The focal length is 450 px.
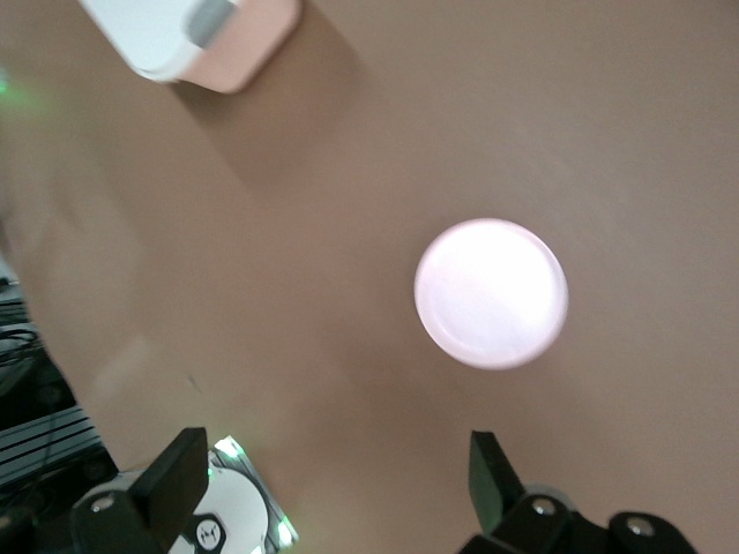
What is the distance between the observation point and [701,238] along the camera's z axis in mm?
497

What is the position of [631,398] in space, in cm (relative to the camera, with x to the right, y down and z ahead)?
(31.0, 14.4, 53.0)

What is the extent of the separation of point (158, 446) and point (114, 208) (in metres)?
0.434

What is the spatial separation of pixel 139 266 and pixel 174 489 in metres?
0.753

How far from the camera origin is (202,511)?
629 millimetres

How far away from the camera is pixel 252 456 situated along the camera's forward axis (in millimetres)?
725

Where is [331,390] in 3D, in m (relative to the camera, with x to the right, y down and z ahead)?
(-0.060, 0.167, 0.668)

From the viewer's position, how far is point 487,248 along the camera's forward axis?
0.571 meters

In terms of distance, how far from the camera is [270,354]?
70.0 centimetres

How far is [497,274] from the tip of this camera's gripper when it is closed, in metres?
0.446

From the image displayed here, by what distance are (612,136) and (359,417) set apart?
1.625ft

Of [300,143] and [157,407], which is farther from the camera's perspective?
[157,407]

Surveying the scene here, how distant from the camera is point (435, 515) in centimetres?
62.3

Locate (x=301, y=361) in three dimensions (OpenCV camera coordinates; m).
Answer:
(-0.107, 0.127, 0.682)

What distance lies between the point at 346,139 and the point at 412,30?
0.166m

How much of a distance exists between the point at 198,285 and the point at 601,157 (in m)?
0.621

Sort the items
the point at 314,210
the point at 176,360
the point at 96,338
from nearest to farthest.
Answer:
1. the point at 314,210
2. the point at 176,360
3. the point at 96,338

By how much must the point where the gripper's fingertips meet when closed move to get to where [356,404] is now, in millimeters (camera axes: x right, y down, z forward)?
(-13, 124, 491)

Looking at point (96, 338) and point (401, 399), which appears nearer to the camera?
point (401, 399)

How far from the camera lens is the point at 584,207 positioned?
536mm

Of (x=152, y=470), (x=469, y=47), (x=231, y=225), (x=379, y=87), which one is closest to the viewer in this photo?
(x=152, y=470)

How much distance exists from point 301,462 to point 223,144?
515 millimetres

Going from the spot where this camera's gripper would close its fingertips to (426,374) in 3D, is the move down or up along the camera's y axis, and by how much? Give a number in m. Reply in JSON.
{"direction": "down", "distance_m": 0.072}

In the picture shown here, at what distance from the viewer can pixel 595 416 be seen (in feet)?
1.788

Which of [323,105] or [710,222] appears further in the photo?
[323,105]

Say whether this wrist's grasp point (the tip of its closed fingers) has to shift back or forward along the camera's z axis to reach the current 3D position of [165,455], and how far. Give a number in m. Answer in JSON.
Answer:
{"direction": "back", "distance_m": 0.035}

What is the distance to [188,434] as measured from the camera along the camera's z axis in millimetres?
142
